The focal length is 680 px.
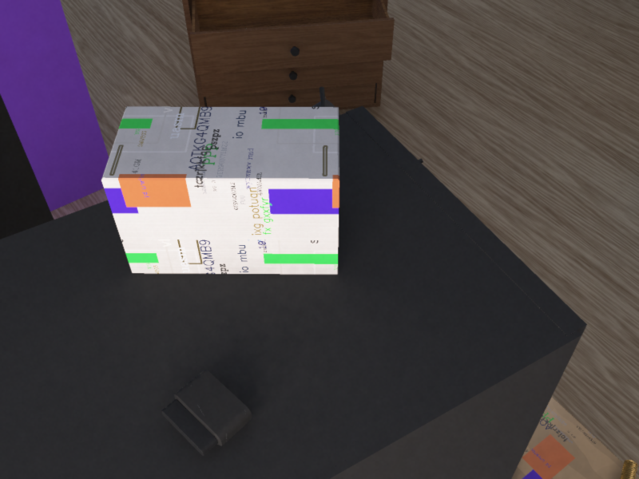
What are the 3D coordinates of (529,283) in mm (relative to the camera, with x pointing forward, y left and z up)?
(395, -122, -26)

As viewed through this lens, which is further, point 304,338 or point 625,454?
point 625,454

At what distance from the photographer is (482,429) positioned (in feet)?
1.281

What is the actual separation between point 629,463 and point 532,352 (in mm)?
575

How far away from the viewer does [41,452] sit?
32.8 cm

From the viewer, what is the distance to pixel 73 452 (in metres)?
0.328

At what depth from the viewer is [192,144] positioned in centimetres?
36.3

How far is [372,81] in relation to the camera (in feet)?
7.502

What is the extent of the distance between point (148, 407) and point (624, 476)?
68.6cm

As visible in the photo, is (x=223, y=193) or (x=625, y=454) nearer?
(x=223, y=193)

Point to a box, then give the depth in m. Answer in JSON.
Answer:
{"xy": [227, 189], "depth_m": 0.350}

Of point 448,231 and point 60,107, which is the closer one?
point 448,231

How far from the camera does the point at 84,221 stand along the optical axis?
43.2cm

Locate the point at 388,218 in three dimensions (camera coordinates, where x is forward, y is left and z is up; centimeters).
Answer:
(43.2, -4.4, 1.3)

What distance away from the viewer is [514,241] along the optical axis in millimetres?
2044

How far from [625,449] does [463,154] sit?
1087 mm

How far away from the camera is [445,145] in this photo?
2346 mm

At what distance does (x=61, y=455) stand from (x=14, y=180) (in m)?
0.476
